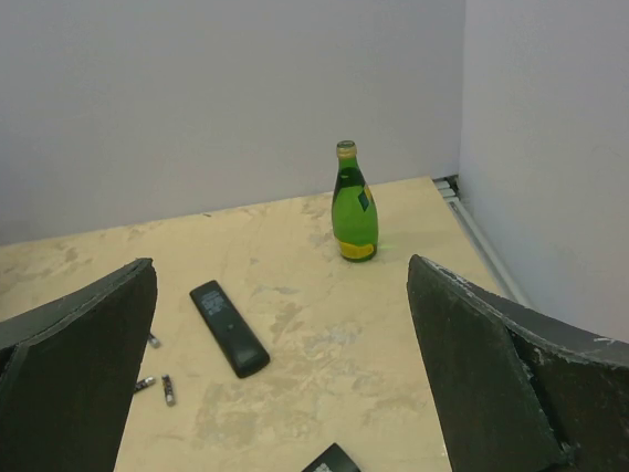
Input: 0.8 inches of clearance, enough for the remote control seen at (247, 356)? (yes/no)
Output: No
